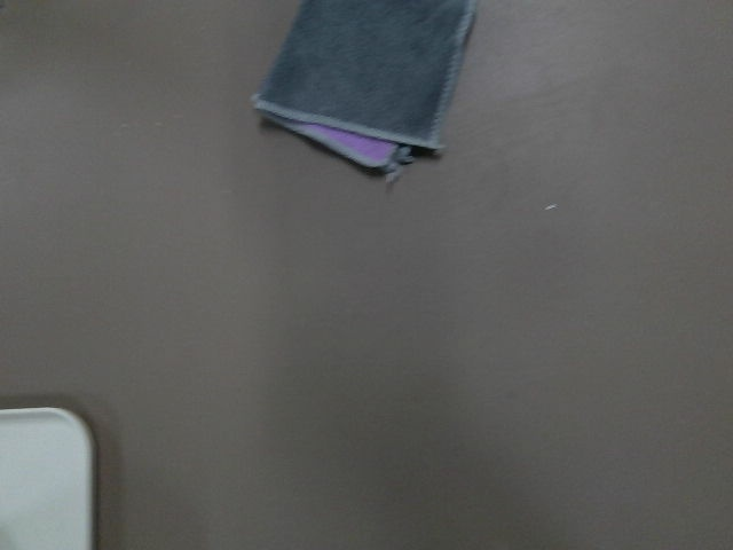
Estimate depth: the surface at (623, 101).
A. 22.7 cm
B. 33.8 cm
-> B
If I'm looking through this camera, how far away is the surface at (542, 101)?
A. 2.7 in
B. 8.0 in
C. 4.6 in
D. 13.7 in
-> D
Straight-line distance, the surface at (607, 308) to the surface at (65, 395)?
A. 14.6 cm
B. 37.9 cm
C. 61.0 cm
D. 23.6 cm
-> B
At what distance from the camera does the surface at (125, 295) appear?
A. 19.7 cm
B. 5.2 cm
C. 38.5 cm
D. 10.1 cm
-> C
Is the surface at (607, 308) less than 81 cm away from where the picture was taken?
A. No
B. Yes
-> B
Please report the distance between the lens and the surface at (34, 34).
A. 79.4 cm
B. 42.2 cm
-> B
